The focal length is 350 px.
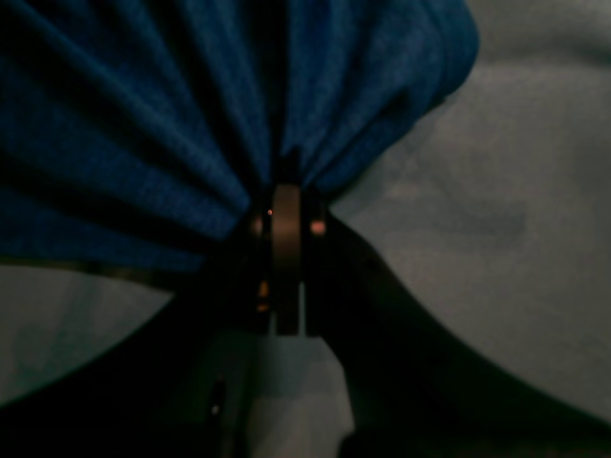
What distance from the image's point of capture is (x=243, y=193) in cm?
11.5

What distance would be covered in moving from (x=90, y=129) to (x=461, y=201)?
0.453 feet

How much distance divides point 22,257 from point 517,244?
19.0 cm

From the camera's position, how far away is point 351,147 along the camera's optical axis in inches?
4.58

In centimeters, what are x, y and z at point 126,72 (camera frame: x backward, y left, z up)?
(-11.5, 6.0, 5.3)

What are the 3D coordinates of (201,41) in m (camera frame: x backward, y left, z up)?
(-0.112, 0.034, 0.061)

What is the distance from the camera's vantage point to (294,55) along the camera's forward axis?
112 mm

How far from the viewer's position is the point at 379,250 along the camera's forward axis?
13.6 centimetres

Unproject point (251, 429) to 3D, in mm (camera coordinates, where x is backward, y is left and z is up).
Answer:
(-131, 21, -76)

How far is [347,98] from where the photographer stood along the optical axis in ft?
0.37

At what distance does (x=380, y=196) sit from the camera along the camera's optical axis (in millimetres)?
138

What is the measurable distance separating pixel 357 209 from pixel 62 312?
11.7cm

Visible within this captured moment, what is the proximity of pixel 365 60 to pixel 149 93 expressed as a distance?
7.2 cm

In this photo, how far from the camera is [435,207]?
0.455ft

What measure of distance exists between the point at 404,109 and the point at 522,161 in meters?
0.06

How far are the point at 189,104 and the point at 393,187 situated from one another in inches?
3.17

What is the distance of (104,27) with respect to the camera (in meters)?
0.12

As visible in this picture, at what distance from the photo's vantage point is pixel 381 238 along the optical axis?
0.448 feet
